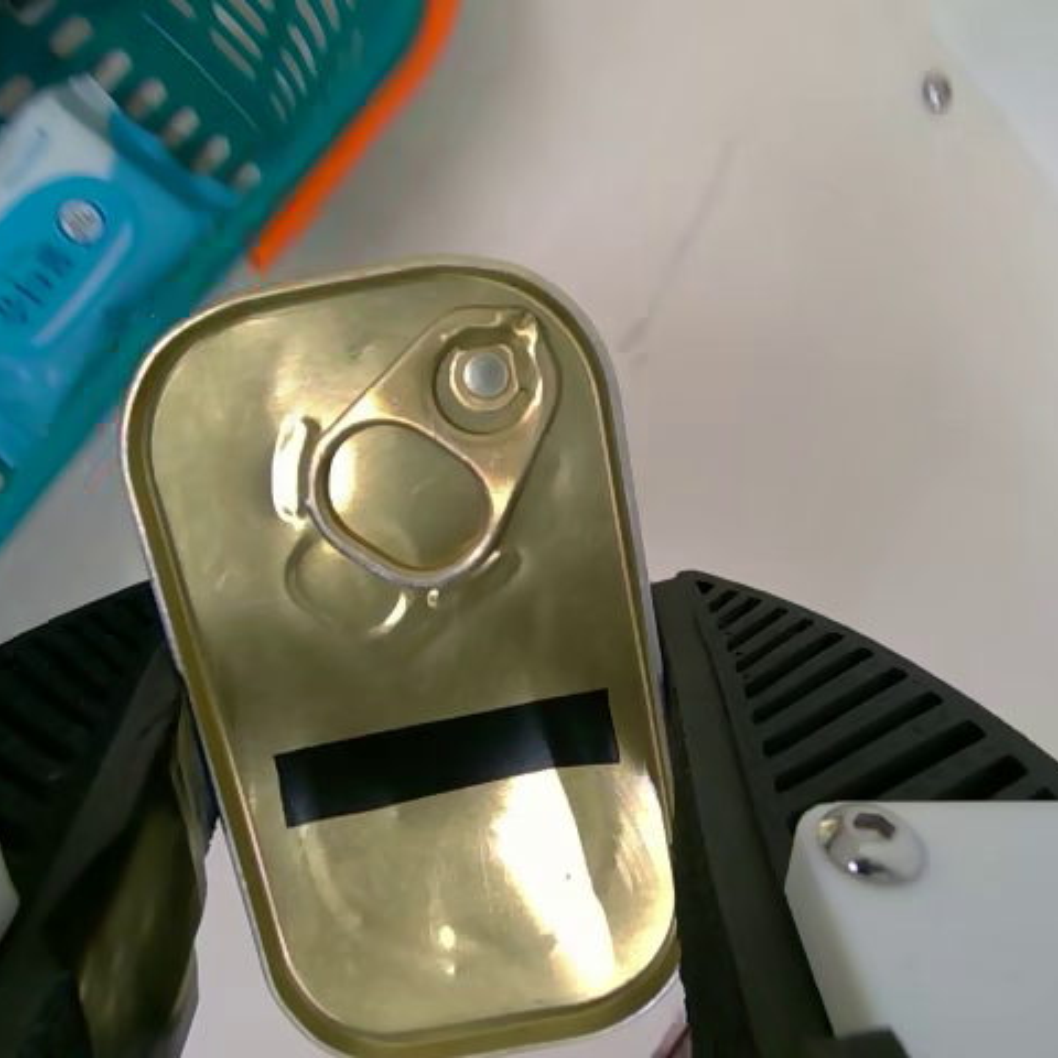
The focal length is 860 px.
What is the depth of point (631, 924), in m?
0.11
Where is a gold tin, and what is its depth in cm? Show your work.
Pixel: (419, 640)
Endpoints: (197, 714), (650, 640)
Apparent size = sqrt((650 - 197)^2 + (714 - 640)^2) = 459 px
True size ≈ 5.4 cm
Distance from the camera = focal length * true size / apparent size = 860 * 5.4 / 459 = 10.1 cm
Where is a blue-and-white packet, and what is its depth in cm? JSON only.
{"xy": [42, 263], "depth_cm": 33.3}
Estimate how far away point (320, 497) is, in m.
0.10
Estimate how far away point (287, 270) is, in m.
0.28
